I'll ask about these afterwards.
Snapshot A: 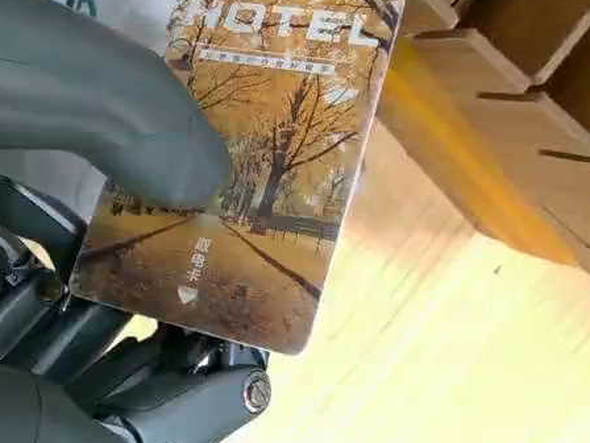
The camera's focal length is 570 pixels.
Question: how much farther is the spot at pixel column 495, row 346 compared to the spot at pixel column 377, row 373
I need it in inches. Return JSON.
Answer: {"answer_in": 1.7}

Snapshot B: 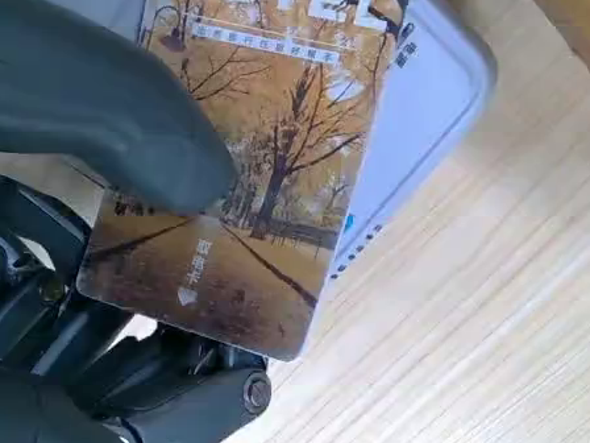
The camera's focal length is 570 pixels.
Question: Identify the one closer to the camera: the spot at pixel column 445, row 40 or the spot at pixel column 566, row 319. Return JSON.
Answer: {"answer": "spot at pixel column 445, row 40"}

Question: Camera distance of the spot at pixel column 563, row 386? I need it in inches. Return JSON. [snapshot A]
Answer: {"answer_in": 13.9}

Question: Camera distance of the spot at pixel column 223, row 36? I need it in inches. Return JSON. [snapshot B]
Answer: {"answer_in": 4.9}

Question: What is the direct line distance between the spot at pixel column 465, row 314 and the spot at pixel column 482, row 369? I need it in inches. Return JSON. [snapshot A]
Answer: {"answer_in": 1.5}

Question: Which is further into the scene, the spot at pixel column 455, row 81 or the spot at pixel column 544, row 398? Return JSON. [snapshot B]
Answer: {"answer": "spot at pixel column 544, row 398"}

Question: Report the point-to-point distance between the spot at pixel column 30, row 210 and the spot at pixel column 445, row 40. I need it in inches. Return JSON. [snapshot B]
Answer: {"answer_in": 4.3}

